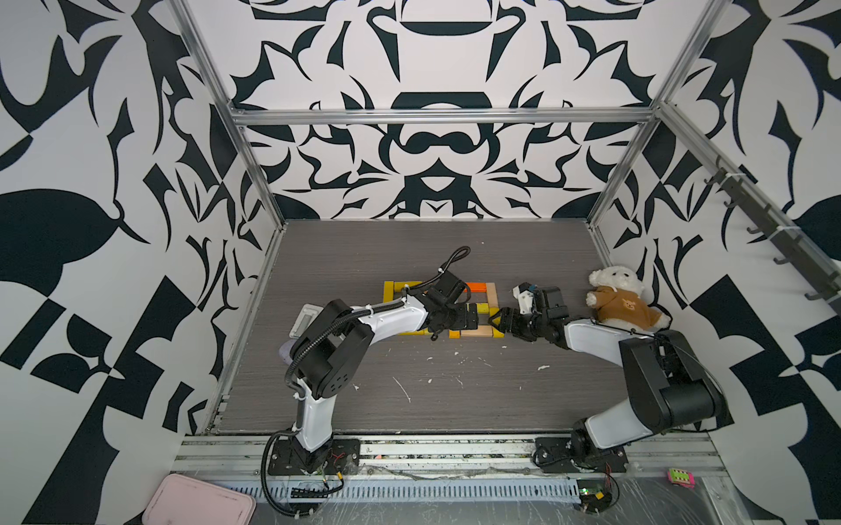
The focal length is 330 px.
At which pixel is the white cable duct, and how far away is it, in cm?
(349, 491), 71.6 cm
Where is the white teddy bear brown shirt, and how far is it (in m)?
(616, 294), 0.943 m
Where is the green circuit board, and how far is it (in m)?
(595, 495), 0.718 m
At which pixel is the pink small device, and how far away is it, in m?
(683, 478), 0.708 m
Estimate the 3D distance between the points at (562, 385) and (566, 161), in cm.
69.6
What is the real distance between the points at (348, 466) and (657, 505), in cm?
66.7
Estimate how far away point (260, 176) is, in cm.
108.9
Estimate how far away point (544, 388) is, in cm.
85.4
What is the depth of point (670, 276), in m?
0.900
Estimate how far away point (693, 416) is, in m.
0.453
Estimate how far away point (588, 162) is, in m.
1.093
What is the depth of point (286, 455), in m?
0.749
